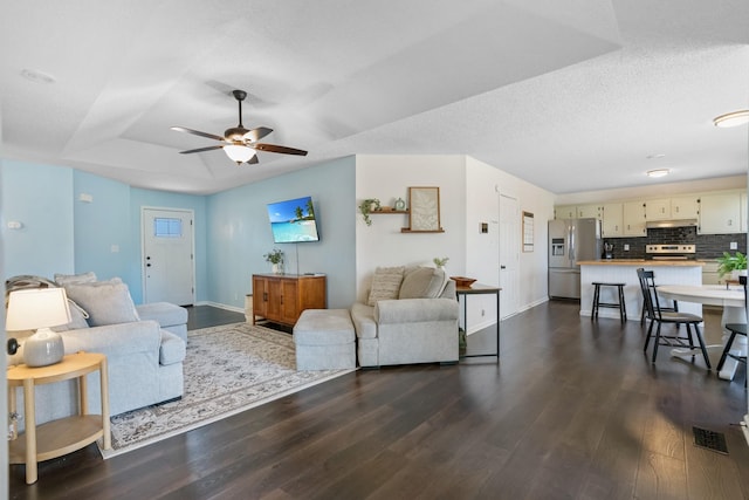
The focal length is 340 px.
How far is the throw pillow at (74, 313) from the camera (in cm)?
249.0
